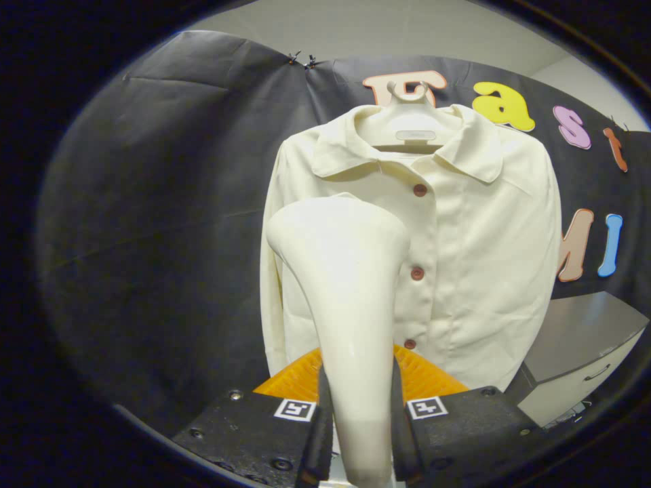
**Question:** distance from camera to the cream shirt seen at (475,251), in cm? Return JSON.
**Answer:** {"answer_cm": 20.1}

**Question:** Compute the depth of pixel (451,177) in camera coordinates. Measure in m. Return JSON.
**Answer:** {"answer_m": 0.204}

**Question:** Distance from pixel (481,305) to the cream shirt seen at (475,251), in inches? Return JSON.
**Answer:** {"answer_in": 3.0}

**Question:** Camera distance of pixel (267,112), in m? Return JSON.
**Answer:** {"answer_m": 0.533}

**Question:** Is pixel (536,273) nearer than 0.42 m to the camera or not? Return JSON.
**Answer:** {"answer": true}

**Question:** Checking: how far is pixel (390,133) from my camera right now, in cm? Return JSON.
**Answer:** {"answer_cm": 23.9}

